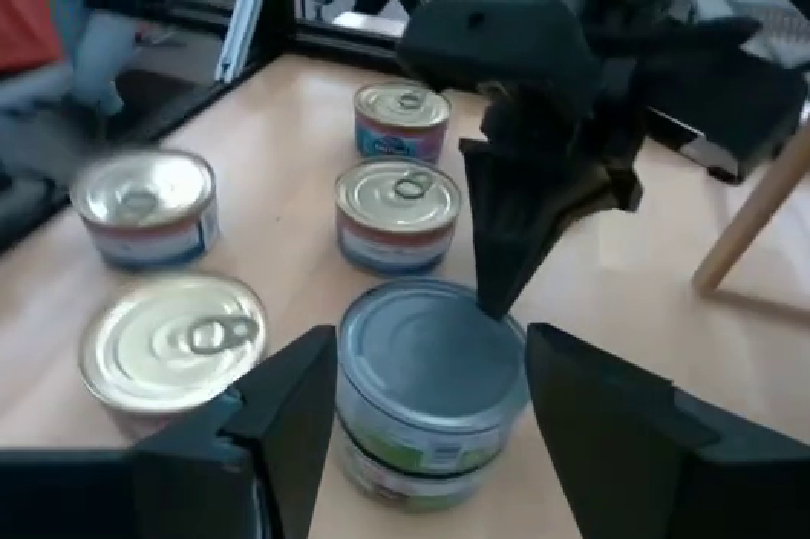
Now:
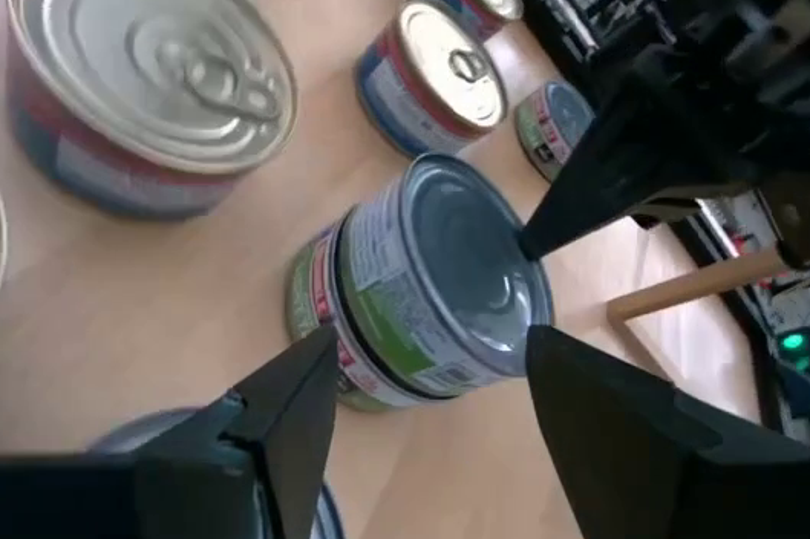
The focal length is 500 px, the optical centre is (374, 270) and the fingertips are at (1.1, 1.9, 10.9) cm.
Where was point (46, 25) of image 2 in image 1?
[101, 366]
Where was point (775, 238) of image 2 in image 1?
[704, 167]
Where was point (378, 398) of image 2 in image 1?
[429, 495]
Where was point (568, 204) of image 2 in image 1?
[490, 261]
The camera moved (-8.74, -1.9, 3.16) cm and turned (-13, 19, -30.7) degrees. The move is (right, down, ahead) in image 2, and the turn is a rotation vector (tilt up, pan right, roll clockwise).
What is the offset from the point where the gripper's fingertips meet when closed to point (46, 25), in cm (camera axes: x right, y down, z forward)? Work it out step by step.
In image 1: (101, 366)
Lens distortion: small
Corrected for the turn = (101, 366) rotated by (13, -19, 30.7) degrees = (-157, 11)
Parallax in x = -157 - 46 = -203 px
Pixels from centre = -157 - 374 = -531 px
Depth = (focal length * move right - pixels from centre * move ahead) / parallax = (500 * (-8.74) - (-531) * 3.16) / (-203) = (-4370 - (-1677.96)) / (-203) = -2692.04 / (-203) = 13.3 cm
Right of the camera = (x - centre x) * depth / focal length = (46 - 374) * 13.3 / 500 = -8.7 cm
Down from the camera = (y - centre y) * depth / focal length = (25 - 270) * 13.3 / 500 = -6.5 cm
Offset = (right, down, depth) - fingertips = (-8.7, -6.5, 13.3) - (1.1, 1.9, 10.9) = (-9.8, -8.4, 2.4) cm
Is that point where the fingertips would close? no
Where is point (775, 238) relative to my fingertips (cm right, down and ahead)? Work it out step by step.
In image 1: (704, 167)
Lens distortion: small
Corrected for the turn = (704, 167) rotated by (13, -19, 30.7) degrees = (547, 198)
Parallax in x = 547 - 775 = -228 px
Pixels from centre = 547 - 374 = 173 px
Depth = (focal length * move right - pixels from centre * move ahead) / parallax = (500 * (-8.74) - 173 * 3.16) / (-228) = (-4370 - 546.68) / (-228) = -4916.68 / (-228) = 21.6 cm
Right of the camera: about 17.6 cm
Down from the camera: about -1.4 cm
Offset = (right, down, depth) - fingertips = (17.6, -1.4, 21.6) - (1.1, 1.9, 10.9) = (16.5, -3.3, 10.7) cm
Is that point where the fingertips would close? no
